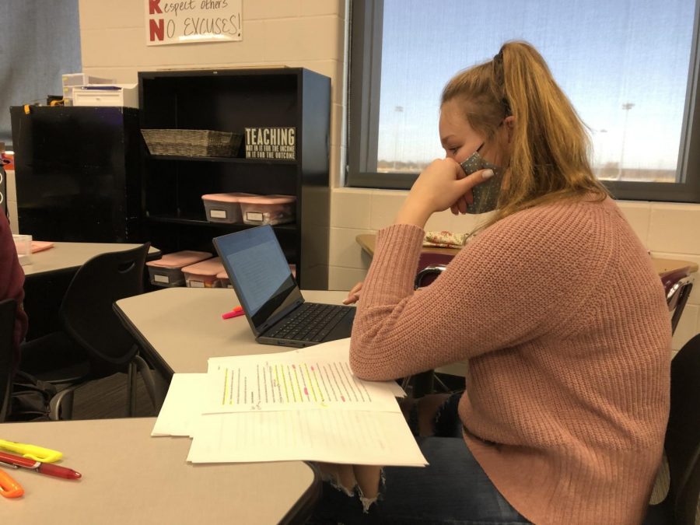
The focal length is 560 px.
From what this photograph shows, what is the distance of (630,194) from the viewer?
2586 mm

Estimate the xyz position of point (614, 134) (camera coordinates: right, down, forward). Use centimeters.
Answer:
(121, -58, 258)

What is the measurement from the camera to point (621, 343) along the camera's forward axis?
2.64 feet

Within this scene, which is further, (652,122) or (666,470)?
(652,122)

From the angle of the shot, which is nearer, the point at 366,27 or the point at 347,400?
the point at 347,400

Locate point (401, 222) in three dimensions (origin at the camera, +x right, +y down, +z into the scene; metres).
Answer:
(0.10, -0.07, 1.05)

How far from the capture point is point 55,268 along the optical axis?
1845 millimetres

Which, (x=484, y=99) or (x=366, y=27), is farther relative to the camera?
(x=366, y=27)

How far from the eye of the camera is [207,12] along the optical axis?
2988 mm

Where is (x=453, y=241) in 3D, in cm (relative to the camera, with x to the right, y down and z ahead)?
(44, -9, 237)

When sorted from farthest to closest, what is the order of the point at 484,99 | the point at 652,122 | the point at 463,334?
the point at 652,122 > the point at 484,99 > the point at 463,334

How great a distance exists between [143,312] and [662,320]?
1100 millimetres

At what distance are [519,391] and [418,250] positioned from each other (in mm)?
303

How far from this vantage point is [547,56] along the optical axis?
8.55 ft

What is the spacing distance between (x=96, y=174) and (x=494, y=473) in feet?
8.48

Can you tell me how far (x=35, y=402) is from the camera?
1.71 meters

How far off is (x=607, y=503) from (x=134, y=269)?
5.37 feet

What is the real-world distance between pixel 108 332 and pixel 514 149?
4.91 feet

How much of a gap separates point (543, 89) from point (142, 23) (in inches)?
112

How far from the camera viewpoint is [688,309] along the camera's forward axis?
2.43 metres

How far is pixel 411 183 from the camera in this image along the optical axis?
2916mm

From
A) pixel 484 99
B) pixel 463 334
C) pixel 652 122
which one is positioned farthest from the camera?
pixel 652 122

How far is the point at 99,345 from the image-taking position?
1.85m
